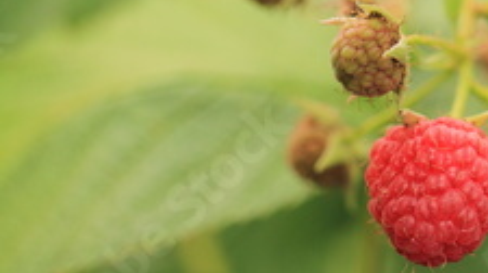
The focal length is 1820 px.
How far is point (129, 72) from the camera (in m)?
0.309
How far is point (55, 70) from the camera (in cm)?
30.4
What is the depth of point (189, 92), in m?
0.309
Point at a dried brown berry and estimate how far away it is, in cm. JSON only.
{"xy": [367, 53], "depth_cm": 23.8}
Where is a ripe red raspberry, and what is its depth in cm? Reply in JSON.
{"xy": [437, 189], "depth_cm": 23.5}
